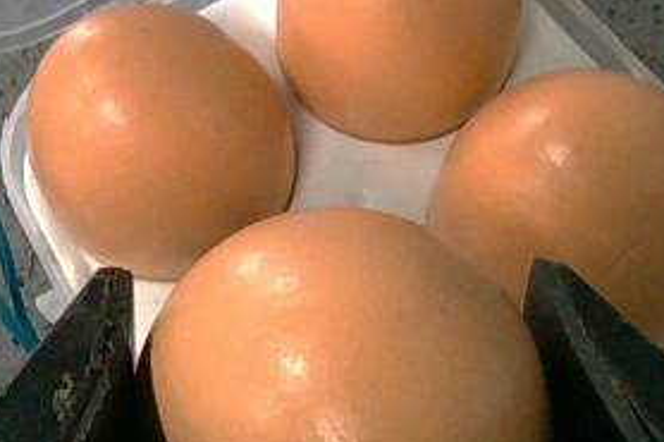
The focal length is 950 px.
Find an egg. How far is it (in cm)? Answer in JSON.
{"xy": [163, 151], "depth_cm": 14.2}
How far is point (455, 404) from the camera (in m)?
0.08
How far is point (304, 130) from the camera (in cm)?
16.8
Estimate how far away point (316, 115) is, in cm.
16.8
